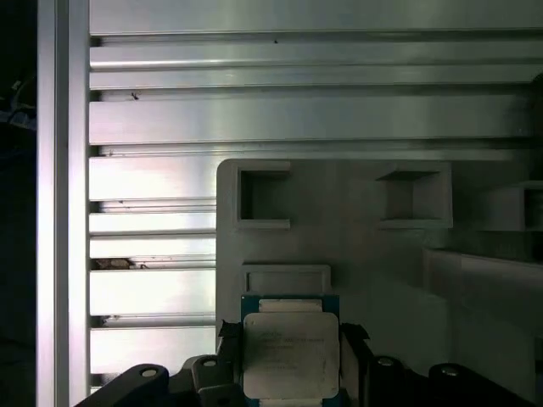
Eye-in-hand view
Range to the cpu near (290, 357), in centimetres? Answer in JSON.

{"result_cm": 15}

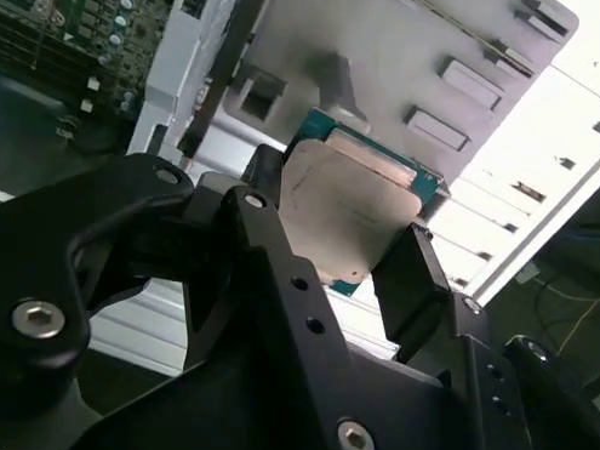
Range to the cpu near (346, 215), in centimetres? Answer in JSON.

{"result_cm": 15}

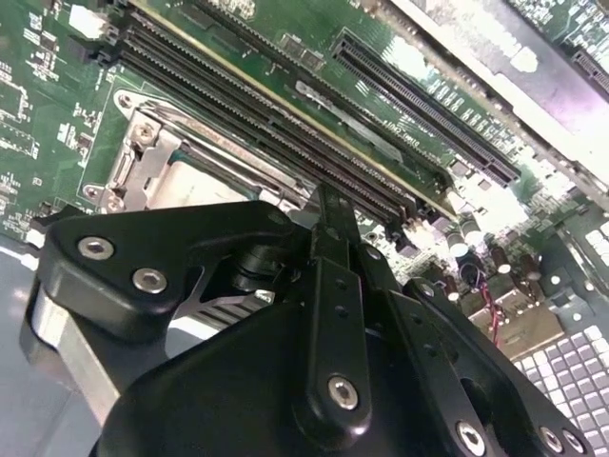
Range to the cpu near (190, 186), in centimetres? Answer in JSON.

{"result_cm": 17}

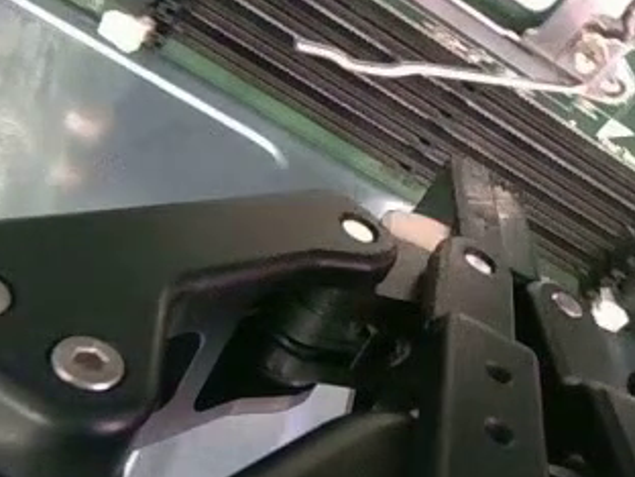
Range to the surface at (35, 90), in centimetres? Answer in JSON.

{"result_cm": 20}

